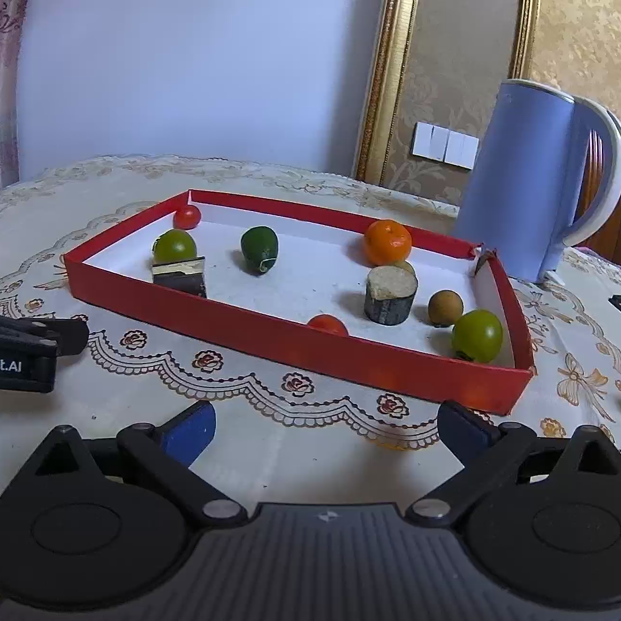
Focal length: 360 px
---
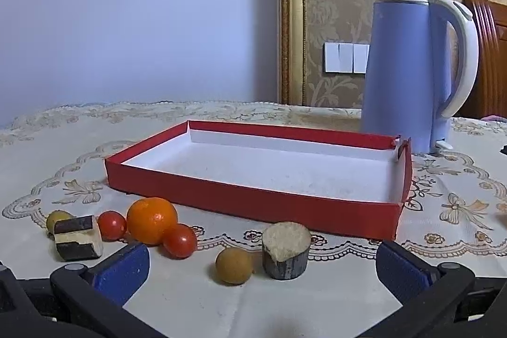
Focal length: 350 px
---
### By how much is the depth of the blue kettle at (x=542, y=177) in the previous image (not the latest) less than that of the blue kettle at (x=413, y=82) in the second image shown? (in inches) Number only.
5.8

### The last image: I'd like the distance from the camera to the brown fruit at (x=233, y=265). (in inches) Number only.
9.1

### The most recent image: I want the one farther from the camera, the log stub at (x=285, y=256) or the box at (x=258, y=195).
box

